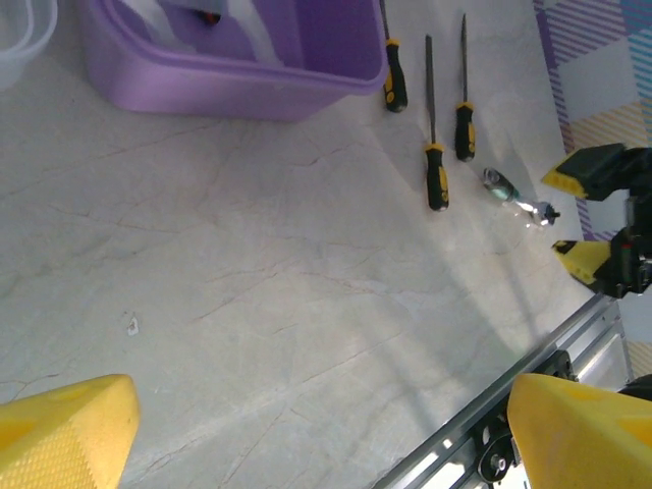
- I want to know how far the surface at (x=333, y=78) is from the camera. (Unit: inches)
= 8
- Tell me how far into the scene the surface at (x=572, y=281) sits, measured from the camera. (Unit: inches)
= 21
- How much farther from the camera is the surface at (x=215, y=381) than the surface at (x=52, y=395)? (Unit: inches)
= 6
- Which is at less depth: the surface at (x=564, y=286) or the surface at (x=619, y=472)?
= surface at (x=619, y=472)
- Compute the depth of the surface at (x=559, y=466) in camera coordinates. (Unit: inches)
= 3
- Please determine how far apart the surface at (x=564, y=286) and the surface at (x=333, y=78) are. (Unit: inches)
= 18
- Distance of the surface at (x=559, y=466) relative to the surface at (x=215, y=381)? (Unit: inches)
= 7
